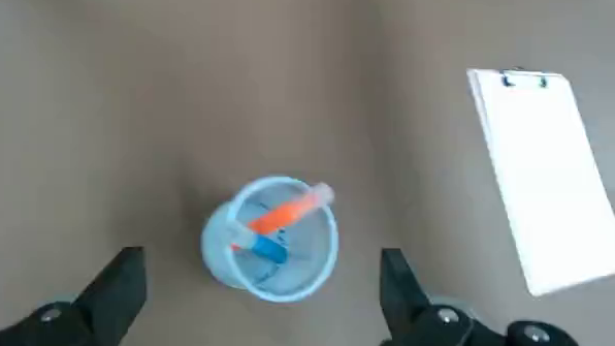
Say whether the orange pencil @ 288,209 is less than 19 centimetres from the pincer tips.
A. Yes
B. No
A.
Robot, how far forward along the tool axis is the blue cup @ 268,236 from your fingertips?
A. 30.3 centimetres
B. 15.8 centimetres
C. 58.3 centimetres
B.
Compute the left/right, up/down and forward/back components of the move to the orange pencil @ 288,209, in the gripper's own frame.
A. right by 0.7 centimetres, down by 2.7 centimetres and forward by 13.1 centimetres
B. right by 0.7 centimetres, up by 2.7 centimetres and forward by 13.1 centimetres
A.
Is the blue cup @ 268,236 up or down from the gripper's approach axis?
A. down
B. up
A.
